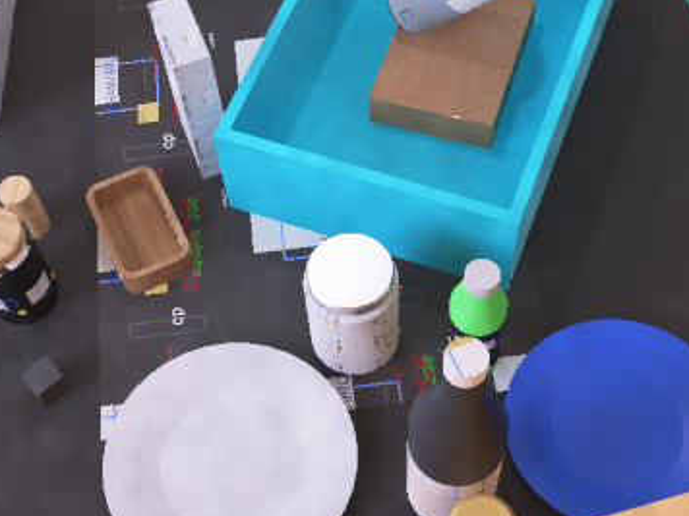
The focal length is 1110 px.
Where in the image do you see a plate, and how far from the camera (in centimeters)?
(618, 418), 102.1 centimeters

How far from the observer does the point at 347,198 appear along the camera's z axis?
3.499 ft

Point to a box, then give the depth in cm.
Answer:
(455,72), 118.6 cm

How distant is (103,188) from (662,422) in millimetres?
600

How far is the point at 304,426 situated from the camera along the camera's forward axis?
1.028 meters

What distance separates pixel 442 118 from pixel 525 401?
1.039 ft

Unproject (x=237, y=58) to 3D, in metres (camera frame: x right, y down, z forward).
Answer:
(-0.120, -0.222, 1.267)

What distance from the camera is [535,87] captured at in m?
1.222

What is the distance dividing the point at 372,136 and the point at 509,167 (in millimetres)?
149

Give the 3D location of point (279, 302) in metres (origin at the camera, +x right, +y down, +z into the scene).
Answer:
(-0.064, 0.044, 1.105)

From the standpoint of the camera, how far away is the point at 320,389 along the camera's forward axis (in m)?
1.035

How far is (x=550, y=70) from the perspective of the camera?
1.234 m

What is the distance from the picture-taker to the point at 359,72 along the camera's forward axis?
1.245 metres

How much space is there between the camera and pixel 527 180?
3.348 feet

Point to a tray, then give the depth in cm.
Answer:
[140,229], 115.3 cm

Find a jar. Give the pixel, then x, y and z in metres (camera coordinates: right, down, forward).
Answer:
(6, 265), at (-0.309, 0.007, 1.018)

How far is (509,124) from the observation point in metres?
1.199
